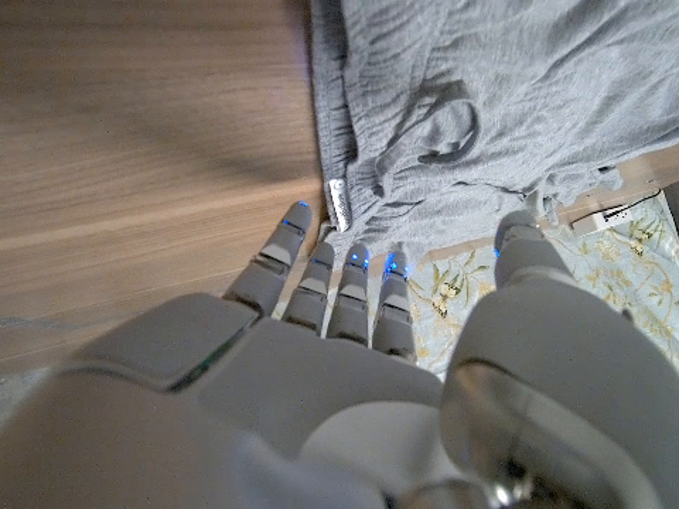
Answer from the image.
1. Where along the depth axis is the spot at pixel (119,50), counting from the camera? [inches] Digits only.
4.5
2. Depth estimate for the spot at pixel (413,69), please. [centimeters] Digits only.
14.4
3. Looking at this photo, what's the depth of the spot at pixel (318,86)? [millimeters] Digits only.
144
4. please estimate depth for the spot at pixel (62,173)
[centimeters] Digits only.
16.4
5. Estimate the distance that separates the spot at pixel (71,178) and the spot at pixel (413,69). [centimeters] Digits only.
16.9
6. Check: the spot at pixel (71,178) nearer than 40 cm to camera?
yes
